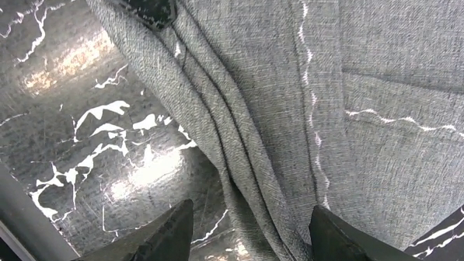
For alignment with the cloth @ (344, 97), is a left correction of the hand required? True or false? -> false
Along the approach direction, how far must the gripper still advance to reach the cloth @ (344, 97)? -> 70 mm
